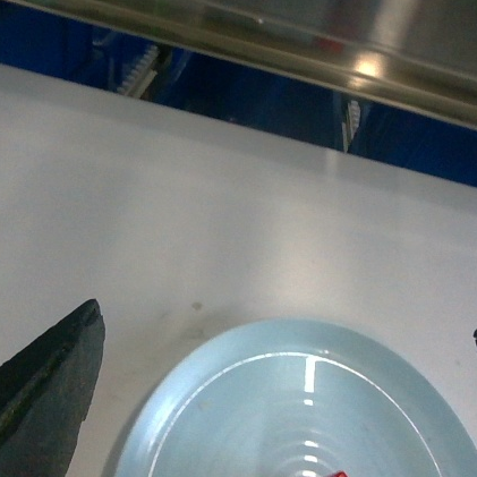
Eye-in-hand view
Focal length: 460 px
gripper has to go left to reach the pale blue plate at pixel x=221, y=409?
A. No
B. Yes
B
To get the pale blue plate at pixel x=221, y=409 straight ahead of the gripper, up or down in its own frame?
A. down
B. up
A
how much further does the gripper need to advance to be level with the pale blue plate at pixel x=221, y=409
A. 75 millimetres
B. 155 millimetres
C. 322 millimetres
A
